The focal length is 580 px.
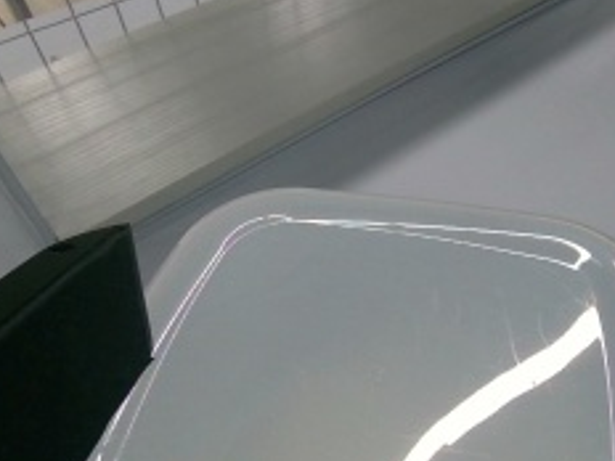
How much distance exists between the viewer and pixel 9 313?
0.069 meters

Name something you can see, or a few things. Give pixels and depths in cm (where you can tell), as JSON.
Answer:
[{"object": "translucent white container", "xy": [383, 385], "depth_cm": 19.0}, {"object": "white wire basket", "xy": [78, 78]}]

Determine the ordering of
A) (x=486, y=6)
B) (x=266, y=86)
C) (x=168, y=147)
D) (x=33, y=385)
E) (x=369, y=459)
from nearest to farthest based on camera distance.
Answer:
(x=33, y=385) → (x=369, y=459) → (x=168, y=147) → (x=266, y=86) → (x=486, y=6)

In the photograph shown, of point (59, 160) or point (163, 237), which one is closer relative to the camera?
point (163, 237)

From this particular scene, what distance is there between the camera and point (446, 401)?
7.17 inches

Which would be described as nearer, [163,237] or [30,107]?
[163,237]

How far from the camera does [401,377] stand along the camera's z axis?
191 millimetres

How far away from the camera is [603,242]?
0.223m

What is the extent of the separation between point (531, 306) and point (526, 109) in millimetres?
132

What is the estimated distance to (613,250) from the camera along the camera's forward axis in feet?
0.719

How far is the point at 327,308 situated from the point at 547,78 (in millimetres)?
197

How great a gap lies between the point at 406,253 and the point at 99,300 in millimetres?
165

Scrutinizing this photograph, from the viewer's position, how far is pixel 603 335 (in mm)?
192

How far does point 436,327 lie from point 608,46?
0.767ft

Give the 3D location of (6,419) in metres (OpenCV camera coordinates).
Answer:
(-0.033, 0.021, 0.066)

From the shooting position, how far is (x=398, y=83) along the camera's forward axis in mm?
318

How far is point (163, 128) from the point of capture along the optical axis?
0.969 ft

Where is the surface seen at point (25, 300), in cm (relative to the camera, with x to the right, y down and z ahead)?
(-3.3, 0.8, 7.2)
